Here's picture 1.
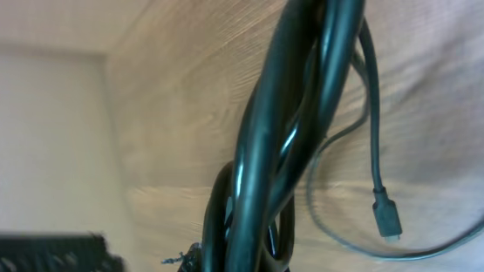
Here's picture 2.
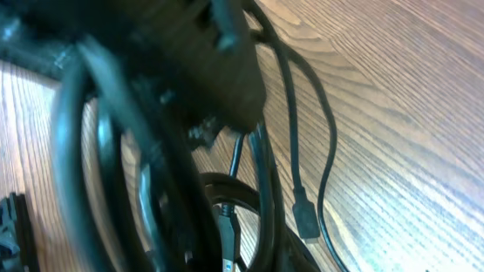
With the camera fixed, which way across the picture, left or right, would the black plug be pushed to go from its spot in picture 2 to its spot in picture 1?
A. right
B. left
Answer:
A
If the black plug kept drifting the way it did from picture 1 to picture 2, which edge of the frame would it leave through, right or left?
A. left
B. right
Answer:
A
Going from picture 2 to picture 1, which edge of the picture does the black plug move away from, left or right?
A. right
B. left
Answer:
B
